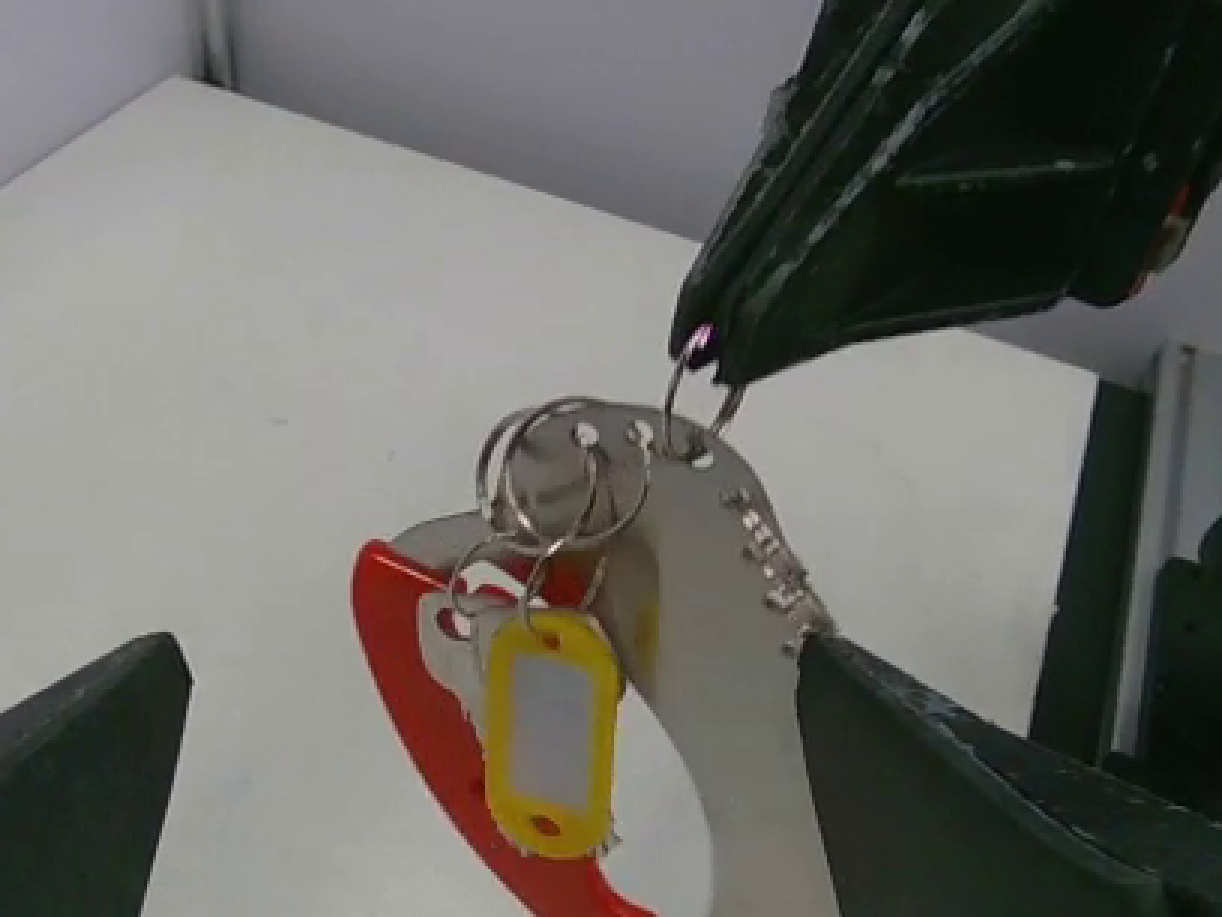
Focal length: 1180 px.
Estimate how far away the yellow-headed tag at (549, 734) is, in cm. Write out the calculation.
Physical size ≈ 2.3 cm
Endpoints: (483, 734), (615, 734)
Apparent size = 615 − 483 = 132 px
Depth = focal length × physical size / apparent size = 1180 × 2.3 / 132 = 20.6 cm
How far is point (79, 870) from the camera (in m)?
0.12
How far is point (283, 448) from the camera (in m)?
0.64
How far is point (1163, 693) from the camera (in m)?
0.54
